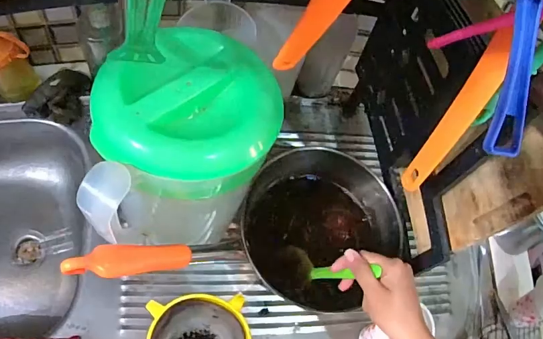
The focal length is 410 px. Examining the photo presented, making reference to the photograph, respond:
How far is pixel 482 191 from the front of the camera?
1.402ft

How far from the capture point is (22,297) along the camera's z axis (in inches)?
21.52

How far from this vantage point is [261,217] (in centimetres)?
51.3

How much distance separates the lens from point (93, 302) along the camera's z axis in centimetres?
46.1

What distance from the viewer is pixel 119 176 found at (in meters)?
0.28

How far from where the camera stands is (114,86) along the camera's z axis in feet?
1.00

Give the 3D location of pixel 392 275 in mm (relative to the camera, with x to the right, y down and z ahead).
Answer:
(123, 97, 387)

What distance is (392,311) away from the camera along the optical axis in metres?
0.36

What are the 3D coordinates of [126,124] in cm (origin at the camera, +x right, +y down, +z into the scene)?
(-10.5, -3.5, 29.1)

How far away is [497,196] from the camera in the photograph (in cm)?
40.9

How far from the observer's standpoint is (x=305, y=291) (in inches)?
20.41

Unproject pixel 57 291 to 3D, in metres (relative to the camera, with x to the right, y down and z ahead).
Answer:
(-0.329, 0.189, 0.560)
